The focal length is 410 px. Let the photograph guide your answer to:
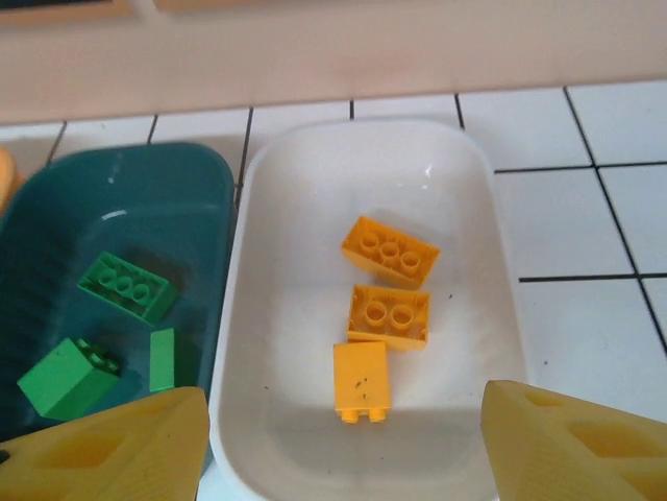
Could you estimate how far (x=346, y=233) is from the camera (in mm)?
322

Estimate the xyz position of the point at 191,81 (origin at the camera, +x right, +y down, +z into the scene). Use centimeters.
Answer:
(-13.4, -16.3, 38.6)

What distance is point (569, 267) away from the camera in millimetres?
296

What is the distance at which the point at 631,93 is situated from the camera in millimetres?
371

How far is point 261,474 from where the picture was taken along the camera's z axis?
8.28 inches

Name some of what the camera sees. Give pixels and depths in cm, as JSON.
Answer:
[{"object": "white tray", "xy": [281, 313], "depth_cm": 29.4}]

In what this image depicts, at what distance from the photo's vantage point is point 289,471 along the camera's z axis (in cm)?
24.6

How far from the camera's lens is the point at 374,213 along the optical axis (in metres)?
0.33

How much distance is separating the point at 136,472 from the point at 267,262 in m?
0.24

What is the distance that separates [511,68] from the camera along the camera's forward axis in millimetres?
369

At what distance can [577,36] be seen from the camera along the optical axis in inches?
13.48

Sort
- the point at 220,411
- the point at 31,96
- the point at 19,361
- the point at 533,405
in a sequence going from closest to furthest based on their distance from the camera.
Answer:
the point at 533,405
the point at 220,411
the point at 19,361
the point at 31,96

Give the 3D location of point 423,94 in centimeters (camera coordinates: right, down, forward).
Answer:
(8.7, -15.4, 39.5)

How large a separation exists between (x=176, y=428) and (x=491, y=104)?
39.1 centimetres

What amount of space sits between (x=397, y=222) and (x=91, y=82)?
319 mm

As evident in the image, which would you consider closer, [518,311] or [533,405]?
[533,405]

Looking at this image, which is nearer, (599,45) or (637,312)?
(637,312)
